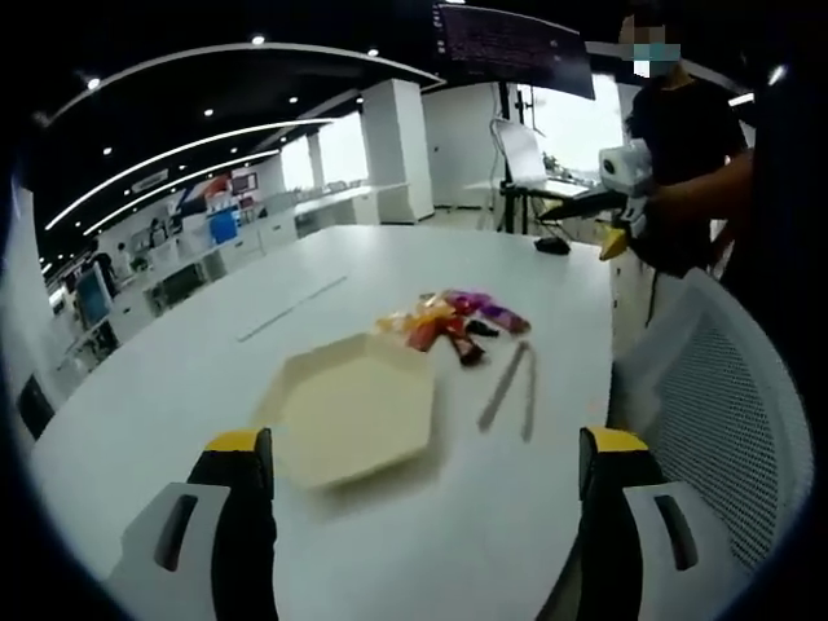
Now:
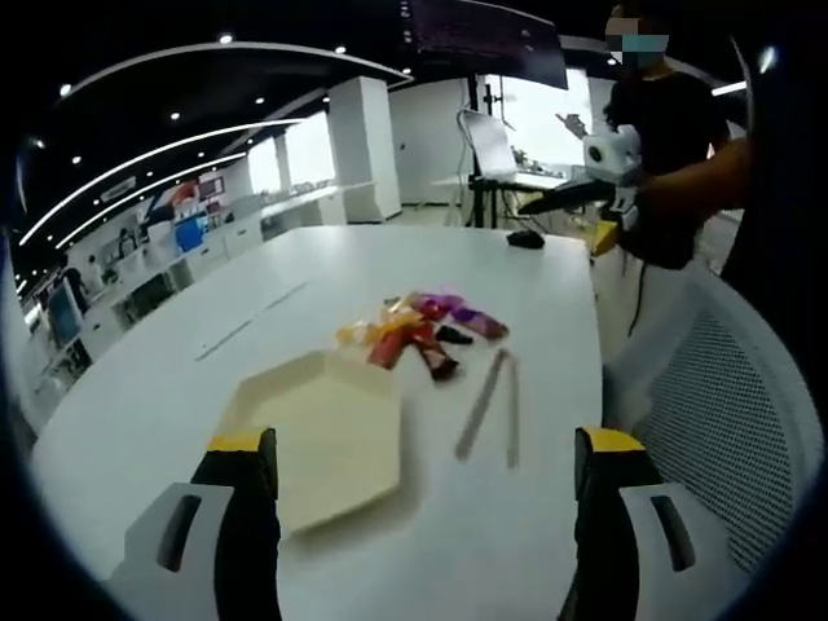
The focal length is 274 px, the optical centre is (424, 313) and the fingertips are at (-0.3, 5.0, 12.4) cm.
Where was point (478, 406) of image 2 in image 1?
[499, 388]
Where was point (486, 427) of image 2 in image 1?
[506, 406]
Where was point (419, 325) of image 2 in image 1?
[452, 318]
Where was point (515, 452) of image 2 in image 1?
[531, 428]
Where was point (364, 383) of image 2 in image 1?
[401, 363]
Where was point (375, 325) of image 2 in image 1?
[412, 316]
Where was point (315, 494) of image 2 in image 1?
[350, 455]
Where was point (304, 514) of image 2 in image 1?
[336, 471]
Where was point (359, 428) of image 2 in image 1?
[395, 401]
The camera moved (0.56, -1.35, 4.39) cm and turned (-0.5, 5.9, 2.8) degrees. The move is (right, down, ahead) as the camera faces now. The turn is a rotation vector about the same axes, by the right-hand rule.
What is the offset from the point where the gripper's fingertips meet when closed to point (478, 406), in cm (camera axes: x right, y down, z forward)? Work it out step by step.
Match in image 1: (499, 388)
Lens distortion: small
Without the rotation = (499, 388) rotated by (0.5, -5.9, -2.8) degrees = (473, 381)
Disparity in y = 381 - 406 = -25 px
Pixels from centre = 381 - 313 = 68 px
Depth = (focal length * move down - pixels from centre * move ahead) / disparity = (274 * (-1.35) - 68 * 4.39) / (-25) = (-369.9 - 298.52) / (-25) = -668.42 / (-25) = 26.7 cm
Right of the camera ≈ 5.6 cm
Down from the camera ≈ 9.6 cm
Offset = (right, down, depth) - fingertips = (5.6, 9.6, 26.7) - (-0.3, 5.0, 12.4) = (5.9, 4.6, 14.3) cm
Between the fingers? no
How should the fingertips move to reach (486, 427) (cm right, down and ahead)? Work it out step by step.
Match in image 1: (506, 406)
Lens distortion: too large to triangulate
Depth by eye ≈ 23.7 cm
Right of the camera ≈ 5.9 cm
Down from the camera ≈ 10.7 cm
Offset = (right, down, depth) - fingertips = (5.9, 10.7, 23.7) - (-0.3, 5.0, 12.4) = (6.2, 5.7, 11.3) cm
Between the fingers? no
